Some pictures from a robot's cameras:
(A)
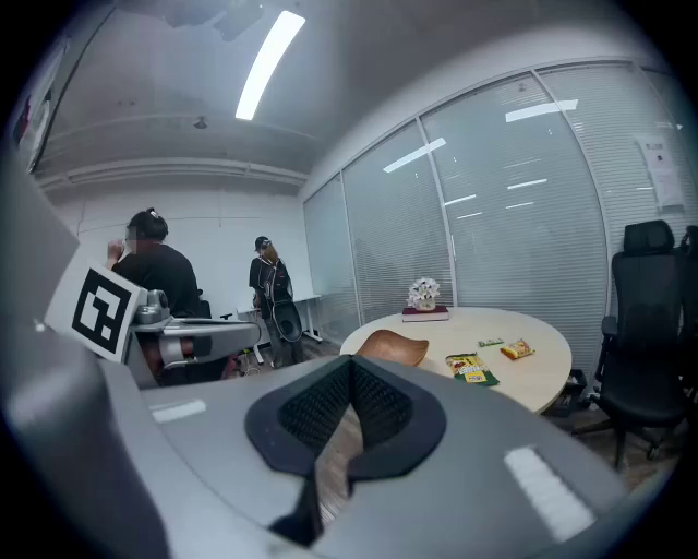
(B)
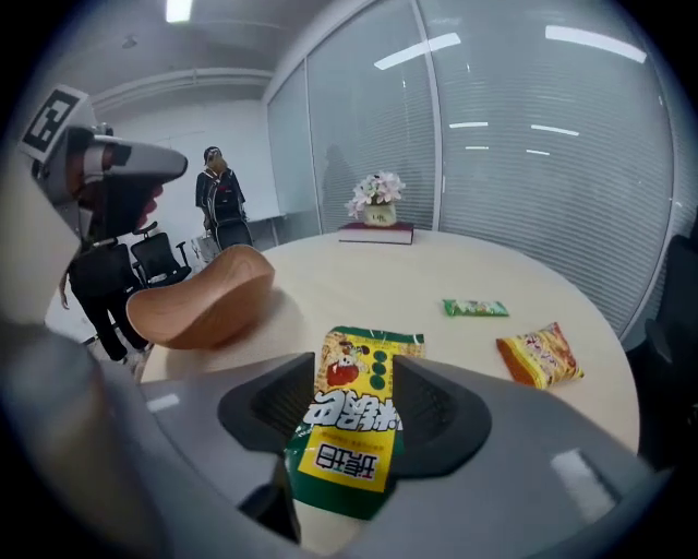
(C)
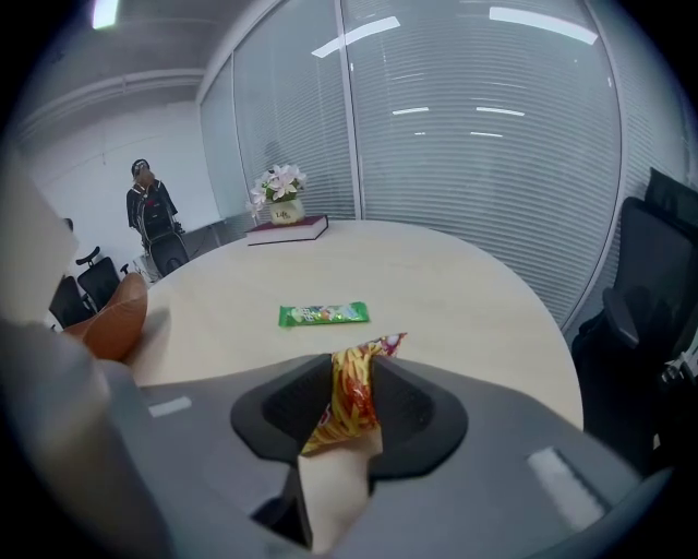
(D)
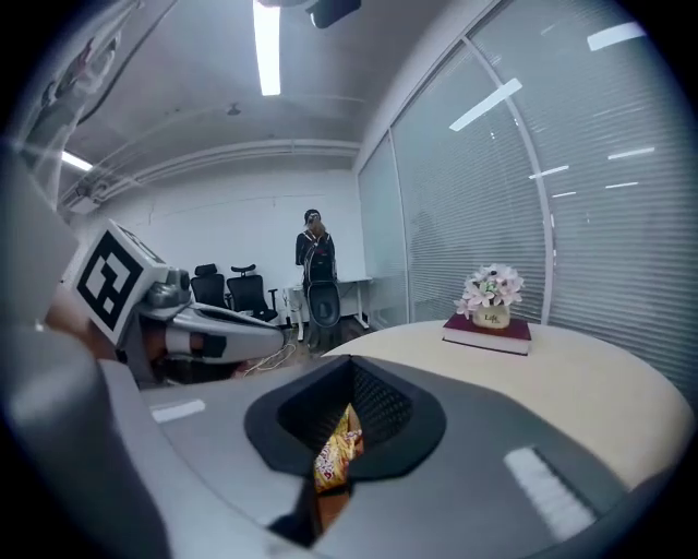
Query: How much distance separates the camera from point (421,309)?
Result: 129 centimetres.
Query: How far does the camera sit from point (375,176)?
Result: 181 centimetres.
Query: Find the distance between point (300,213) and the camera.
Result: 237 centimetres.
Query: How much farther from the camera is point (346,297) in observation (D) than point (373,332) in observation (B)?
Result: 234 centimetres.
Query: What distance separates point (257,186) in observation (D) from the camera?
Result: 223 centimetres.
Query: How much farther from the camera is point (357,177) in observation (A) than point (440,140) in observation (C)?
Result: 125 centimetres.
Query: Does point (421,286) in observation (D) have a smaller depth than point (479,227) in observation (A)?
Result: No.
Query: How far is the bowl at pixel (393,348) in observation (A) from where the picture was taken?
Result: 57 centimetres.
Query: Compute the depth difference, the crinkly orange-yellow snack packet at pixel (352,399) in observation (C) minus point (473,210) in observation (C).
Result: -39 centimetres.
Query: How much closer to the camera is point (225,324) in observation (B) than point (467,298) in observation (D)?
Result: 28 centimetres.
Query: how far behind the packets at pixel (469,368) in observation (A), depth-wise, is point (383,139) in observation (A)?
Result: 94 centimetres.
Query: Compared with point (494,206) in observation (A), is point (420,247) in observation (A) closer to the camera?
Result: No.
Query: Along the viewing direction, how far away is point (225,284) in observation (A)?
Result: 200 centimetres.
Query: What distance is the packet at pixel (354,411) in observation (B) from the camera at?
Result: 11 centimetres.
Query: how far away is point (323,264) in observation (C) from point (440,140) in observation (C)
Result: 58 centimetres.
